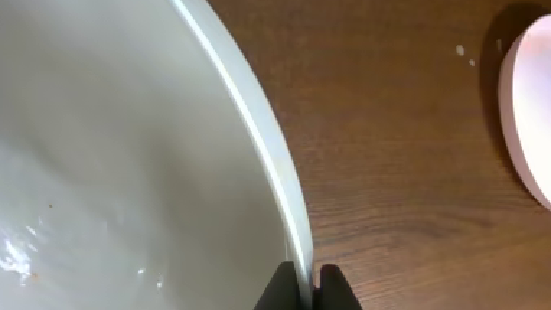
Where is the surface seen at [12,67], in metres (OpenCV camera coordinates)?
(-0.072, -0.024, 0.131)

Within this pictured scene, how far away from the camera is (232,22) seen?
0.883 ft

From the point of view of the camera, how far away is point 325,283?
83 millimetres

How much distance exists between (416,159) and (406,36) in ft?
0.295

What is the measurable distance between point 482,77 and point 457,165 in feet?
0.267

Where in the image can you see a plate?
[67, 146]

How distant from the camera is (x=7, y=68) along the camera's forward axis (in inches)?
5.17

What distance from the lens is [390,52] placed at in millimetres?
323

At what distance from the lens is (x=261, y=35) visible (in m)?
0.277

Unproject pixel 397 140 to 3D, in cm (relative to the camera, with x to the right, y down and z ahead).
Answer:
(8.4, -1.0, 31.7)

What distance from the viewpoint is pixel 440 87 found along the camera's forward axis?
34.2cm

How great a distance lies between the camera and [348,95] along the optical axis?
30.2cm

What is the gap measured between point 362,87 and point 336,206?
3.23 inches

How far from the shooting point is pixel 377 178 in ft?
1.001

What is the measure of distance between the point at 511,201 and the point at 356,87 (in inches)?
6.60

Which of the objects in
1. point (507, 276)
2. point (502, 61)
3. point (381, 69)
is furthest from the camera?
point (502, 61)

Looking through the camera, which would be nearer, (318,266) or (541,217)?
(318,266)

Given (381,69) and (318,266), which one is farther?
(381,69)
